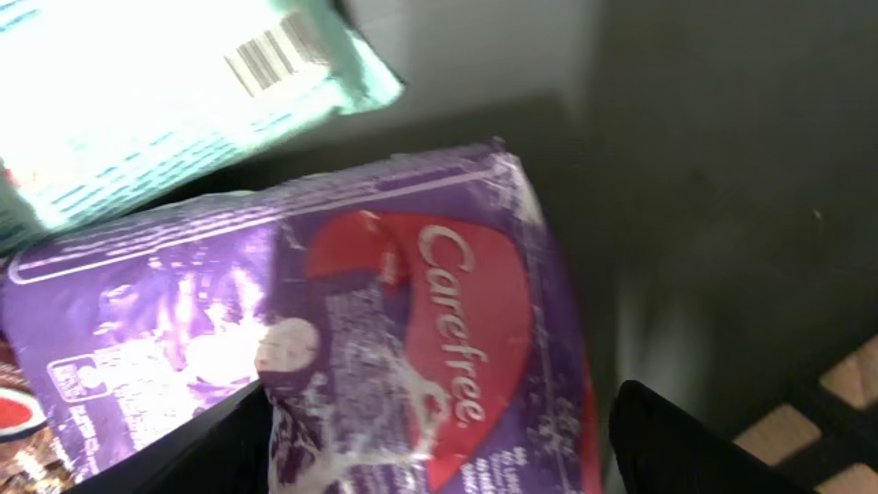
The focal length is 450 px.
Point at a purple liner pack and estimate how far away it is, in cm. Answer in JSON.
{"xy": [358, 286], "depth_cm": 9.0}
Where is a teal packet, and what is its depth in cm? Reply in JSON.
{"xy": [157, 87], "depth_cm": 10.1}
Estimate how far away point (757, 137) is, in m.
0.130
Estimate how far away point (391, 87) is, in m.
0.132
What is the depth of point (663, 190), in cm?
13.4
